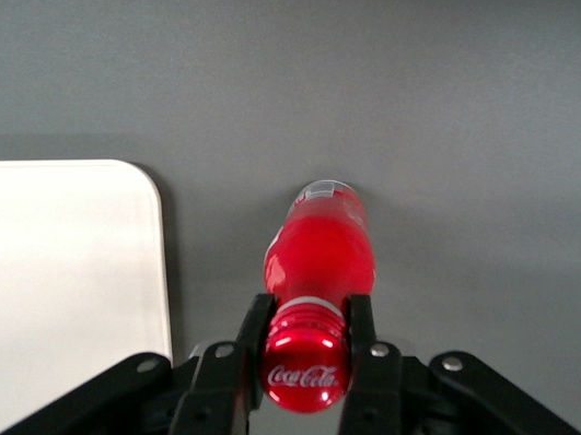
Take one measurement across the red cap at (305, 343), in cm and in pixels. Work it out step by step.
Physical span ≈ 3.4 cm
Opposite edges: (305, 297), (305, 412)
Span in pixels = 412 − 297 = 115 px
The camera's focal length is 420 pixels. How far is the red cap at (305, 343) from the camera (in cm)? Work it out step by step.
Depth = focal length × physical span ÷ span in pixels = 420 × 3.4 ÷ 115 = 12.4 cm
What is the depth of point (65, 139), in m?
0.295
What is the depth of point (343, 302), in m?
0.152
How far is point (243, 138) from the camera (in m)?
0.296
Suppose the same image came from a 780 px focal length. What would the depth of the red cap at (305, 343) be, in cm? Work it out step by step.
Depth = focal length × physical span ÷ span in pixels = 780 × 3.4 ÷ 115 = 23.1 cm
